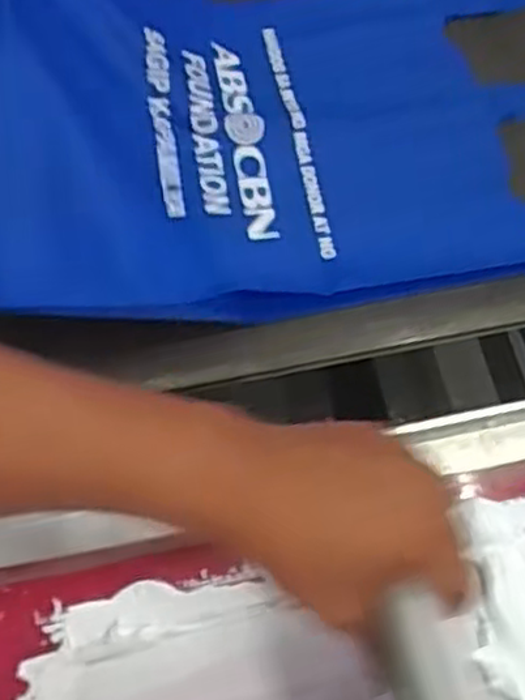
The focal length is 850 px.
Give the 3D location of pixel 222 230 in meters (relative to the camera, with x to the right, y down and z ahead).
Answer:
(-0.029, -0.088, 0.623)

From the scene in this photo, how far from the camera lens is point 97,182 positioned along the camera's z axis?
586mm

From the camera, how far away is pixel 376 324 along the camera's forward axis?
605 mm

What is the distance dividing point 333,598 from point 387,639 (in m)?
0.044

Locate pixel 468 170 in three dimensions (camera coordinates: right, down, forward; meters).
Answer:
(0.160, -0.140, 0.643)

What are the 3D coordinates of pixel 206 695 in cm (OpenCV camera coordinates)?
(-3.0, 19.4, 49.6)

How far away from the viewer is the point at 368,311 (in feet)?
2.005

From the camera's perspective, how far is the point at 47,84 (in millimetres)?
585

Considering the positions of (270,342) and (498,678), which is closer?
(498,678)

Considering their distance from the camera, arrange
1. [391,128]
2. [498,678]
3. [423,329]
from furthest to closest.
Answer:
[391,128]
[423,329]
[498,678]

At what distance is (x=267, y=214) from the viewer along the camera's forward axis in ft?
2.103

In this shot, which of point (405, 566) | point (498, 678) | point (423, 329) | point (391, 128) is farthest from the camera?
point (391, 128)

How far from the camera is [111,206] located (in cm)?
58.6

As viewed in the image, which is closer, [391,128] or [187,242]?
[187,242]

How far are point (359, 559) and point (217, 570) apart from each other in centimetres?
19.9

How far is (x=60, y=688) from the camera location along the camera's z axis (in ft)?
1.642

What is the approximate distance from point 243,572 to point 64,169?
288 mm

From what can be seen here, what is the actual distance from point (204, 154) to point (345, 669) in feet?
1.250

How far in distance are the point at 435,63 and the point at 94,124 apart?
29.5 cm

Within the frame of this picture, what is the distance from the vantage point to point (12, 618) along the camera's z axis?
0.521 m

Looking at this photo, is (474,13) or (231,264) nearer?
(231,264)

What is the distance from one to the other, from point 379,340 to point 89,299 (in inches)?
7.84

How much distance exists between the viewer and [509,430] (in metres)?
0.534
